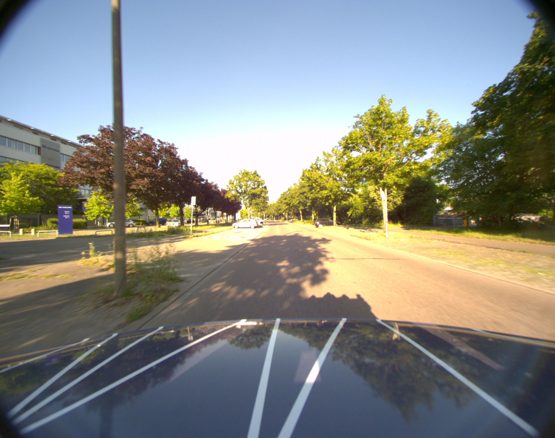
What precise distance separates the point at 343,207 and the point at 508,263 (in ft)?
110

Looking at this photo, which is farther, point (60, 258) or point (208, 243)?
point (208, 243)

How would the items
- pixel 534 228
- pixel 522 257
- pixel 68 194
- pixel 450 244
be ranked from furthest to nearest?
pixel 68 194 > pixel 534 228 > pixel 450 244 > pixel 522 257

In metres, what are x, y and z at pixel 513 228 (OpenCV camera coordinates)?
(16.18, 0.49, 13.43)

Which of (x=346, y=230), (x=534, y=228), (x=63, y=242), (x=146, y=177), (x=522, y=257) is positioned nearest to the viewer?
(x=522, y=257)

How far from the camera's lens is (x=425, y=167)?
495 inches

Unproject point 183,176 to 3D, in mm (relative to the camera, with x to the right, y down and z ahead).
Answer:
(-14673, -6976, 30166)

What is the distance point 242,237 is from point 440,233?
51.4ft

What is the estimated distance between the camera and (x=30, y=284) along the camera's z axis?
4.84 metres

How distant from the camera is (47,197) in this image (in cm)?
3759

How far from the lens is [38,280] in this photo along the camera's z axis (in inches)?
203

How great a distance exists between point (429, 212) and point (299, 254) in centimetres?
2433

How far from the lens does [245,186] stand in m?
32.0

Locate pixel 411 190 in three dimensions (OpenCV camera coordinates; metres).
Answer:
(19.08, -4.36, 28.04)

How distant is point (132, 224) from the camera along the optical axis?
36943 millimetres

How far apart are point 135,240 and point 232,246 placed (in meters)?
7.50

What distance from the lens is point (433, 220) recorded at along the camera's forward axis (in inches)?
970

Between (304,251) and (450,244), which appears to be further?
(450,244)

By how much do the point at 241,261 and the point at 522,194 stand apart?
16.7 metres

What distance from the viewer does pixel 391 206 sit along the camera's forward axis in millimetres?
26892

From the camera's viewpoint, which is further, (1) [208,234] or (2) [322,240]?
(1) [208,234]

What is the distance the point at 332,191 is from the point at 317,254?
1952cm

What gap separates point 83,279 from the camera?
5.27 metres
